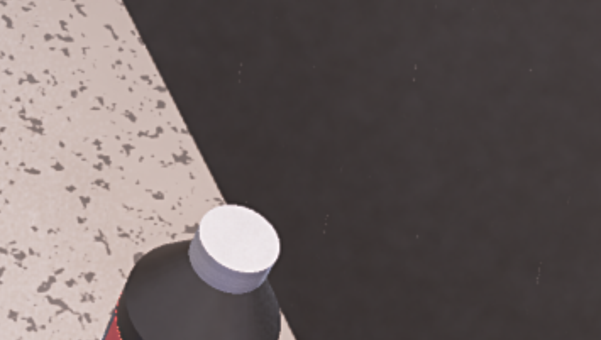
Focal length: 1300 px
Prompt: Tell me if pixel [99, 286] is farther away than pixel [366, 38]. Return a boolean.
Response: False

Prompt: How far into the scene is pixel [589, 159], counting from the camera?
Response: 0.932 metres.

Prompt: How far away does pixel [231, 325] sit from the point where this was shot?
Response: 0.470 metres.

